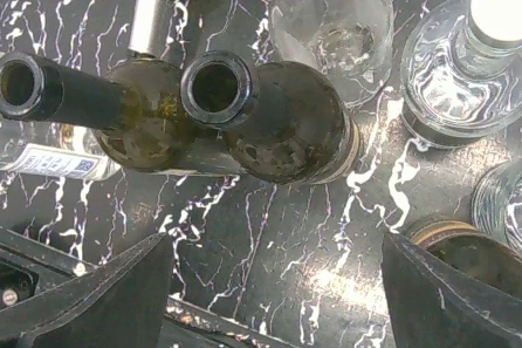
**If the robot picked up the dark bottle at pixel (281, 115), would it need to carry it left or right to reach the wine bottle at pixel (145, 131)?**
left

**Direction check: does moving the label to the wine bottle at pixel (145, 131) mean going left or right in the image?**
right

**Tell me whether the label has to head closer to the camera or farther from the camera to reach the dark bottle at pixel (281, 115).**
closer

